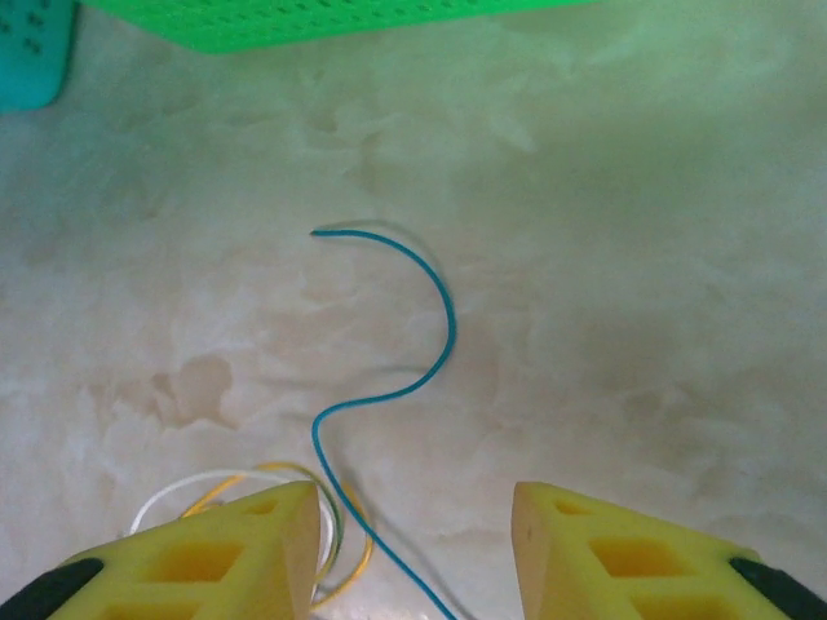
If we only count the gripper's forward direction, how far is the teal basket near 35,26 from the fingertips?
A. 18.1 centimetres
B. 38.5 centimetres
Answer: A. 18.1 centimetres
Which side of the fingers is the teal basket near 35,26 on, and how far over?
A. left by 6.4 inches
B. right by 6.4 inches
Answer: A. left by 6.4 inches
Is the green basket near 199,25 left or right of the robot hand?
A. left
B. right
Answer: A. left
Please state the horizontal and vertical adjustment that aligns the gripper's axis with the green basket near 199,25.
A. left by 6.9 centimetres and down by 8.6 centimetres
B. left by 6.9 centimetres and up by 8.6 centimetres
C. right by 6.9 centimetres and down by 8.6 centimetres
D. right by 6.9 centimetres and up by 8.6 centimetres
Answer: B. left by 6.9 centimetres and up by 8.6 centimetres
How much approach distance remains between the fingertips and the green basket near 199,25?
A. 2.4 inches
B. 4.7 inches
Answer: B. 4.7 inches
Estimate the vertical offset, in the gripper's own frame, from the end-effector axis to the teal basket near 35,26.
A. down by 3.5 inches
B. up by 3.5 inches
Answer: B. up by 3.5 inches
